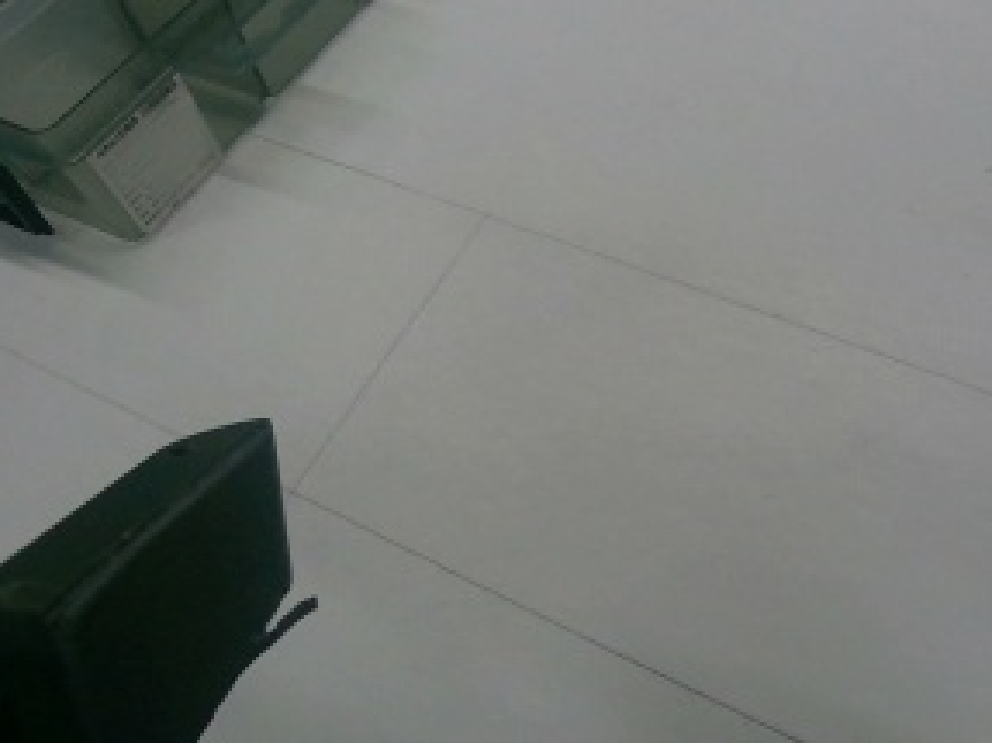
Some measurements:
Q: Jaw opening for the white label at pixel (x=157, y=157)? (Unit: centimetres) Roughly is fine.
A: roughly 3 centimetres
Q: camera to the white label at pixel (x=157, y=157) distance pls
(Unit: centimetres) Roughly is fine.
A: roughly 20 centimetres
